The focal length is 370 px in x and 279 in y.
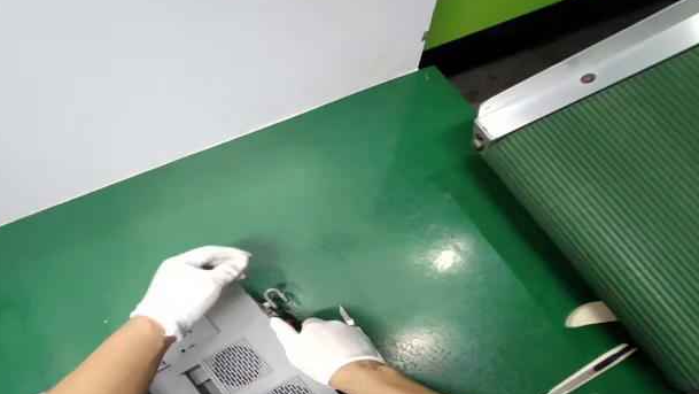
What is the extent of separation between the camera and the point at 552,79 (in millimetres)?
463

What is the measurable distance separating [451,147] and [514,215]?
0.541ft

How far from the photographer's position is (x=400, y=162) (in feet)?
2.018

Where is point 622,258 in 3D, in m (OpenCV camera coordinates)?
(0.285, 0.088, 0.408)

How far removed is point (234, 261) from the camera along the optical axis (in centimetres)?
38.7

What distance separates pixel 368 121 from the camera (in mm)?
644

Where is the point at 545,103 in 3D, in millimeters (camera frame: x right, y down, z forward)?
(204, -122, 461)

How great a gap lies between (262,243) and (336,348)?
25.0cm

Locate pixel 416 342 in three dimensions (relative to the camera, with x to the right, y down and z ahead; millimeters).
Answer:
(93, 256, 457)

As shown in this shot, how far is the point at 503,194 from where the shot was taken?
0.572 metres

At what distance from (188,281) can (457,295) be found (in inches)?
13.94

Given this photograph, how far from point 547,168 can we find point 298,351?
0.389m

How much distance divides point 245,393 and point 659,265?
1.621ft

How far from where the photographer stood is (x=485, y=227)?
0.554 m

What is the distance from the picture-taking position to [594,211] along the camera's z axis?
0.431 meters

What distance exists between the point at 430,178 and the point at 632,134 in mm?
228

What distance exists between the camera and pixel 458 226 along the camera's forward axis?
0.551m

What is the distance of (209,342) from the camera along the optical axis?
1.374 feet
